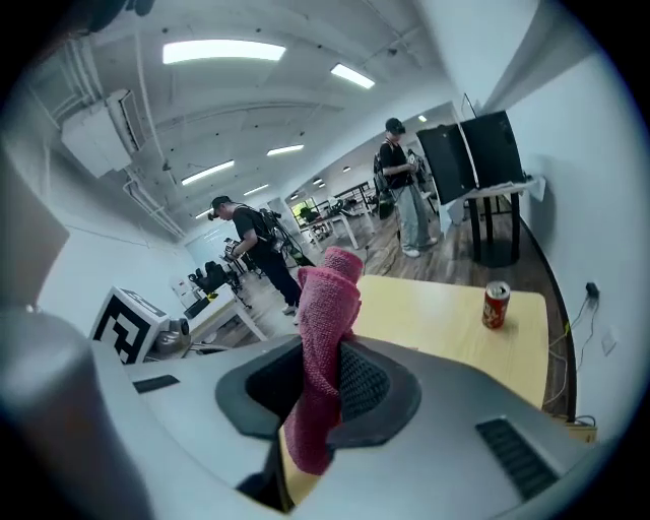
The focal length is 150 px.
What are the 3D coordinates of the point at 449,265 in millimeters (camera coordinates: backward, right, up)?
(-1347, 1320, -111)

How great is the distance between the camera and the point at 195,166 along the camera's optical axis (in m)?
3.09

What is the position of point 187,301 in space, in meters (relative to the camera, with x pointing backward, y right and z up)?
(-2.373, -2.681, -0.910)

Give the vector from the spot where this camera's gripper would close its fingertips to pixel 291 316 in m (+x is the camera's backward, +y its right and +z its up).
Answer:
(-1.830, -0.412, -0.762)

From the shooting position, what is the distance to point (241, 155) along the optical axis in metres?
4.05

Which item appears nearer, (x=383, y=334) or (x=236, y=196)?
(x=383, y=334)

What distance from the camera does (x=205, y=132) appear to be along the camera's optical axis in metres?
2.27

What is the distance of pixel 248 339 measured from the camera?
1.81 metres

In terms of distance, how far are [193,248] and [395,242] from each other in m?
6.65

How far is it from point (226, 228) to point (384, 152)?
610.8 cm

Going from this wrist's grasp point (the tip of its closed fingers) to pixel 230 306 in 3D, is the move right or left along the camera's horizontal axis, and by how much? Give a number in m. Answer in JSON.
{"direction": "left", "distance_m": 0.759}

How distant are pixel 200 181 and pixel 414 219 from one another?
20.007 feet

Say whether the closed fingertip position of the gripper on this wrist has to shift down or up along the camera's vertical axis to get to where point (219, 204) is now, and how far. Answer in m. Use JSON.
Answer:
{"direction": "up", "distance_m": 0.562}

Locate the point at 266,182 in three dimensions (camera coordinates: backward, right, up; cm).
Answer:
(-591.3, -239.9, 306.8)

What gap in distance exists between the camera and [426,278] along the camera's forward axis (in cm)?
138.4

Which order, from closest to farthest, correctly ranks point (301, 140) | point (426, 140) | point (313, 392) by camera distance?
point (313, 392) → point (426, 140) → point (301, 140)

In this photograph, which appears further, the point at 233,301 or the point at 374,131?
the point at 374,131

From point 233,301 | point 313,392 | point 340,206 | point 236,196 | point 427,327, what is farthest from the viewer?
point 236,196

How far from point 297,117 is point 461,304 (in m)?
5.21

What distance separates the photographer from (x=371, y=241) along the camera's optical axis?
293.1 centimetres

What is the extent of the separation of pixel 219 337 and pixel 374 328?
109.95 inches

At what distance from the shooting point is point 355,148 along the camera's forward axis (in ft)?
13.61

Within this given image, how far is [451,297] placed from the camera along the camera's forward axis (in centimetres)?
34.1

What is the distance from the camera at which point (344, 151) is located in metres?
4.38

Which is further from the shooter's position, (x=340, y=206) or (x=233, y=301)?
(x=340, y=206)

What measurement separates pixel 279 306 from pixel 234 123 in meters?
4.03

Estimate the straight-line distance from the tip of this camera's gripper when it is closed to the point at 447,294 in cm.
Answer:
43.9
